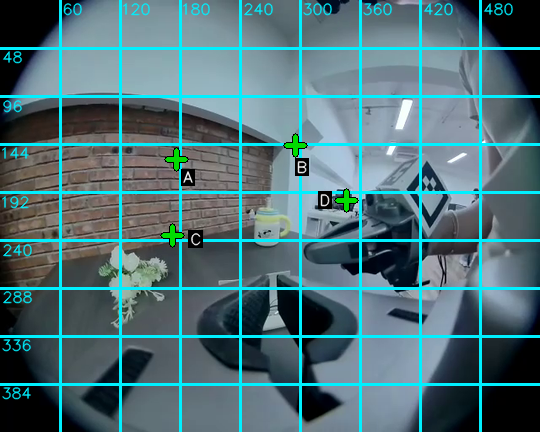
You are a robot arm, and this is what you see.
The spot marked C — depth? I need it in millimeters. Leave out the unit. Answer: 605
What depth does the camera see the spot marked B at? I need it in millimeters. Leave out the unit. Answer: 1051
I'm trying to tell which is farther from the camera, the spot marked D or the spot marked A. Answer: spot marked D
